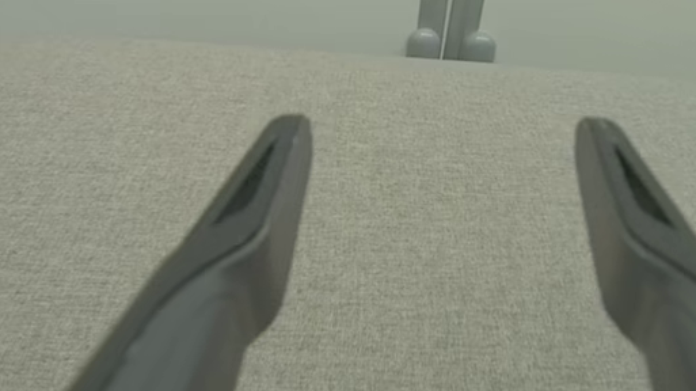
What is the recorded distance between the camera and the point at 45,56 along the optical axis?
0.420m

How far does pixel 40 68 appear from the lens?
0.407m

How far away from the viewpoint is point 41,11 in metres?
0.755

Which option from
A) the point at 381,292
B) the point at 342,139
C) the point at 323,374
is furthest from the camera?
the point at 342,139

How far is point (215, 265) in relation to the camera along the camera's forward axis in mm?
80

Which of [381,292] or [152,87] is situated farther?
[152,87]

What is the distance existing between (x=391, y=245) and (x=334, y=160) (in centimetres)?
6.5

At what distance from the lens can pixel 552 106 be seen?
399mm

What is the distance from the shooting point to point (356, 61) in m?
0.440

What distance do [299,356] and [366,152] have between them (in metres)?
0.127

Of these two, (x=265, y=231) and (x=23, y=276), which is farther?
(x=23, y=276)

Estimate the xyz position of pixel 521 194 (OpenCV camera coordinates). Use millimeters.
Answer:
(86, 0, 323)

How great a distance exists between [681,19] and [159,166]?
69.0cm

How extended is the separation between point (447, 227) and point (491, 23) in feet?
1.734

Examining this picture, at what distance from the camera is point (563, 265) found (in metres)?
0.287

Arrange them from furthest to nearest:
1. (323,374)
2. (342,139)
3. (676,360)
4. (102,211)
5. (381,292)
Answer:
1. (342,139)
2. (102,211)
3. (381,292)
4. (323,374)
5. (676,360)

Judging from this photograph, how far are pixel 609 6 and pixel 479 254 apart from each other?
0.583 meters

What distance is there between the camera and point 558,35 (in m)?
0.775

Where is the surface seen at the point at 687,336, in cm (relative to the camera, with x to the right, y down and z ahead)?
(3.6, 1.5, 6.9)

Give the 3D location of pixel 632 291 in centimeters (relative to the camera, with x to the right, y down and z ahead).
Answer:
(3.5, 1.2, 8.0)

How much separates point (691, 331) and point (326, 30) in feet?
2.418

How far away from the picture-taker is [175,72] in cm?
41.2

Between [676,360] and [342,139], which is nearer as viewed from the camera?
[676,360]
